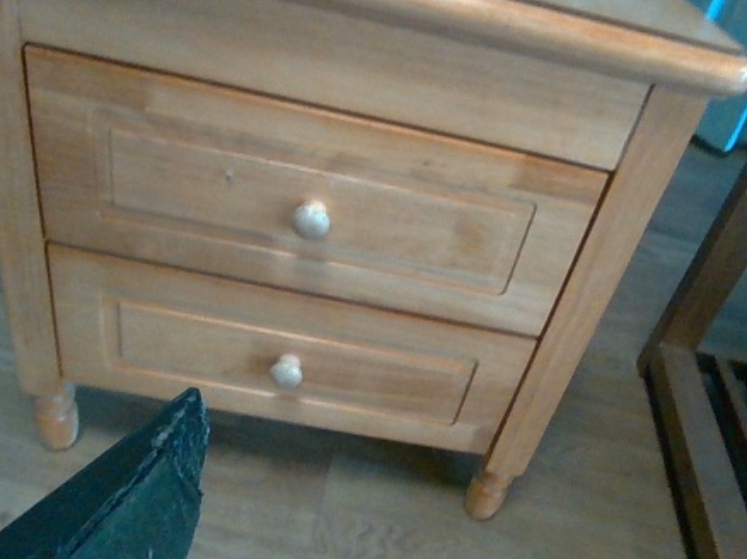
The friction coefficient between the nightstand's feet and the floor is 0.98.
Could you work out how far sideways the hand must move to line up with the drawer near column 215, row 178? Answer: 0.144 metres left
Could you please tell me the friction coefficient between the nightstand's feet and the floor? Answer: The friction coefficient is 0.98.
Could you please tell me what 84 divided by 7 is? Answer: 12
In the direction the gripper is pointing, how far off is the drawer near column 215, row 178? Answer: 0.339 metres
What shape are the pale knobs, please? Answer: Round
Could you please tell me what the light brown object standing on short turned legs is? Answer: A small wooden cabinet
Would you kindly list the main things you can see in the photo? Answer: Wooden nightstand, dark green gripper finger, dark wooden frame, floor
